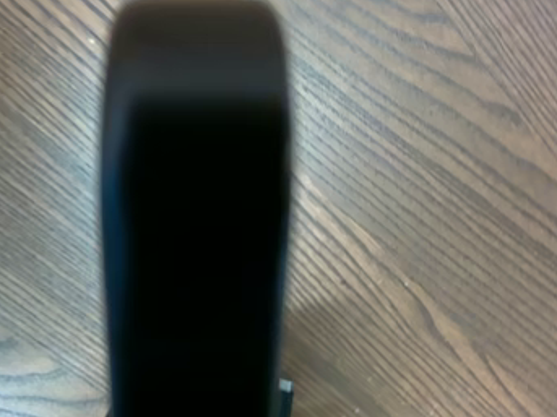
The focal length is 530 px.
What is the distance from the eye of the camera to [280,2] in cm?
27.4

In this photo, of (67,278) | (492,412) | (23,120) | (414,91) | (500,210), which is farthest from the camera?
(492,412)

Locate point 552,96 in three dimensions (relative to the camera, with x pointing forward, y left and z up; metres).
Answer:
(0.361, -0.168, 0.070)

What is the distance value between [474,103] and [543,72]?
2.05 inches

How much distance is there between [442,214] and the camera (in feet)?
1.128

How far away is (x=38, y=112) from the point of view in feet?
0.766

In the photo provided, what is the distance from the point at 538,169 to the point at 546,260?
0.065 metres

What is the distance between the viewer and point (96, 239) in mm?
256

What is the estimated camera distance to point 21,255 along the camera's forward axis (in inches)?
9.56

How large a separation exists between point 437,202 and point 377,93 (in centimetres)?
8.0

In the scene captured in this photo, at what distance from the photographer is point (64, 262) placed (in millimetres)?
252

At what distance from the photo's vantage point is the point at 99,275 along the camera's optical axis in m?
0.261

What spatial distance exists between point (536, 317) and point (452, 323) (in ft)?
0.234

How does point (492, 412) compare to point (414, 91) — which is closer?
point (414, 91)

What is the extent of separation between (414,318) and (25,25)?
0.926 ft

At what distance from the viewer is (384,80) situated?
0.308 meters

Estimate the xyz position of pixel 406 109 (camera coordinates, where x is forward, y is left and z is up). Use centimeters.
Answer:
(31.8, -7.1, 5.7)

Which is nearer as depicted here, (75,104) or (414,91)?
(75,104)

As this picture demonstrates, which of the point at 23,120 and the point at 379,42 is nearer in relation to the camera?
the point at 23,120

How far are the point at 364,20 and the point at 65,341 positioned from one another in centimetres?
23.4

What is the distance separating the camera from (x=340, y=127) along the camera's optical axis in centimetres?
30.2

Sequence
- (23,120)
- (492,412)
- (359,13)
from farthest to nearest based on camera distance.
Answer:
(492,412)
(359,13)
(23,120)

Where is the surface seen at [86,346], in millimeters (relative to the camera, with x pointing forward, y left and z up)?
(266, 101, -73)
